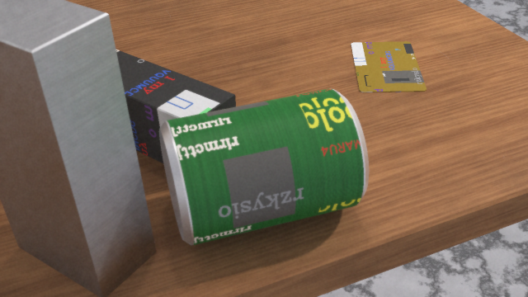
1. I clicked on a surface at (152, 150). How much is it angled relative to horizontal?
90°
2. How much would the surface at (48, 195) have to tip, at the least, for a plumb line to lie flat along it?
0°
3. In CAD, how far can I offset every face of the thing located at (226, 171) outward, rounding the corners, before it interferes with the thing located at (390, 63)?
10.1 cm
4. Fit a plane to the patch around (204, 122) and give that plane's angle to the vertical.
86°
